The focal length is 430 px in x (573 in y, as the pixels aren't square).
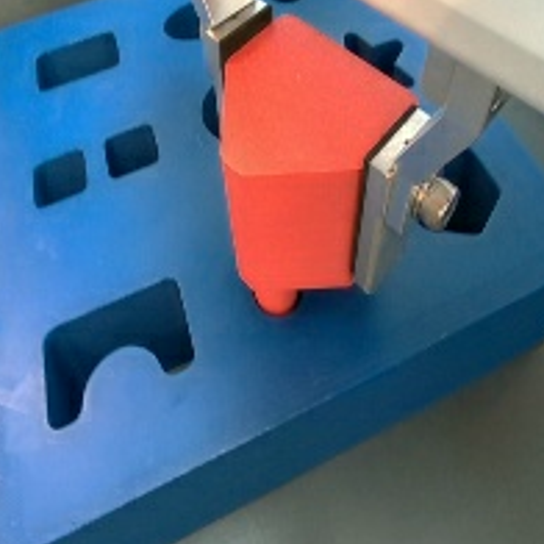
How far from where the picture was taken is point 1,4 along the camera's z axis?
1.061 ft

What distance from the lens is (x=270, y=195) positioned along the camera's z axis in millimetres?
114

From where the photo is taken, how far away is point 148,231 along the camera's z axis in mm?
179

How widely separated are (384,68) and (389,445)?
5.95 inches

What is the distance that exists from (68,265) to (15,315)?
0.02 meters

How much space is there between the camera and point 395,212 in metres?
0.11

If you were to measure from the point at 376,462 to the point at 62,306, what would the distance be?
5.30 inches

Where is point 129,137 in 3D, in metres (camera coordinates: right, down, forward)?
(-0.069, -0.049, 0.212)

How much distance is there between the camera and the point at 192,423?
0.14 m

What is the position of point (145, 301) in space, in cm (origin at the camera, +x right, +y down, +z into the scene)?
(-4.9, 0.9, 17.1)

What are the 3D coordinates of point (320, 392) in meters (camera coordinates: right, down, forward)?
(0.016, 0.030, 0.143)

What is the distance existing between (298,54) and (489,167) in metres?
0.10

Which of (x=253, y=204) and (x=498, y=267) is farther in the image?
(x=498, y=267)

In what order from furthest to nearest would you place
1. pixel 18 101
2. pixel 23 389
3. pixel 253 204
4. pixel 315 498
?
pixel 18 101
pixel 315 498
pixel 23 389
pixel 253 204

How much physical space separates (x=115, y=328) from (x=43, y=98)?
113 mm

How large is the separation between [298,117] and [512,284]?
0.322 feet

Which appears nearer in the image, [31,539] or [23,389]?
[31,539]

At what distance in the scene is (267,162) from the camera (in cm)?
11.2

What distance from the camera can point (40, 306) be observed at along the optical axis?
0.17m

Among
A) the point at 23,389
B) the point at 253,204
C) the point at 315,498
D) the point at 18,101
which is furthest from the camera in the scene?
the point at 18,101

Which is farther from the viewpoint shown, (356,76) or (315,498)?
(315,498)

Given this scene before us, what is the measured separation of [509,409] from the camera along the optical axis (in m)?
0.19

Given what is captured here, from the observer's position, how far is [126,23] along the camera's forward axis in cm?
25.3
